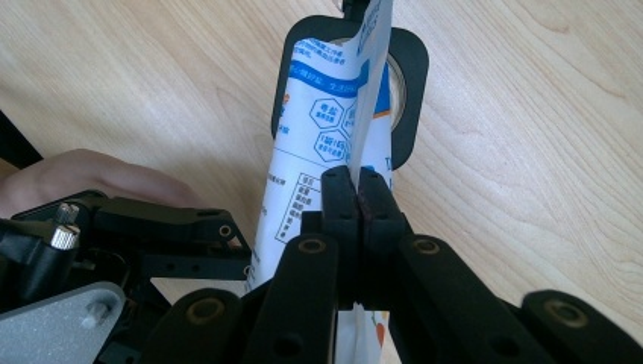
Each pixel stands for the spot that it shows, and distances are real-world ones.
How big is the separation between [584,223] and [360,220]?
0.821 feet

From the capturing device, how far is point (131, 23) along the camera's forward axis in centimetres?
24.7

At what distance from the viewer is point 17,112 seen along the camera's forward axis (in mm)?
253

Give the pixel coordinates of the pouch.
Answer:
(317, 144)

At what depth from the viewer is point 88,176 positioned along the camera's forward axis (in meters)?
0.156

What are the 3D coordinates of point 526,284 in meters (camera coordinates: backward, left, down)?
(-0.250, -0.157, 0.078)

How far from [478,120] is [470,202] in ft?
0.201

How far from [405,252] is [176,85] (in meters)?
0.235

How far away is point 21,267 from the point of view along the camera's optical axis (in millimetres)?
94

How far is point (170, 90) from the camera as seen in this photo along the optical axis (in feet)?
0.816

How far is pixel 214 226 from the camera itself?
0.462ft

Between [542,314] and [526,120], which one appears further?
[526,120]

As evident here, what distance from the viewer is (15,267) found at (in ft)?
0.307

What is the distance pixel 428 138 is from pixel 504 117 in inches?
2.29

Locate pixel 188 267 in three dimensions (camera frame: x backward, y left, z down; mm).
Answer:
(-139, 56, 36)

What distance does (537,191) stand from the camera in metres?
0.246

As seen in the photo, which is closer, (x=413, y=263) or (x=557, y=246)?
(x=413, y=263)

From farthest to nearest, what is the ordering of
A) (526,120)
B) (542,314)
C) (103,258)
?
(526,120) → (103,258) → (542,314)
